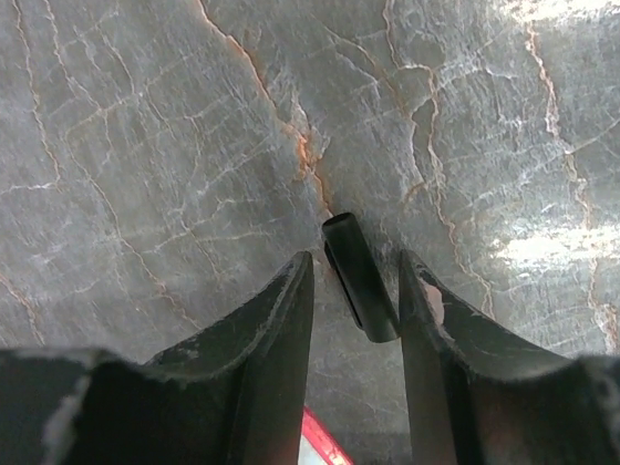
(1) Tell me the distance from the viewpoint to the short black cylindrical cap. No need to be exact.
Solution: Estimated at 6 inches.
(2) Determine whether the short black cylindrical cap is wider than 1 inch. (Y/N)
Solution: N
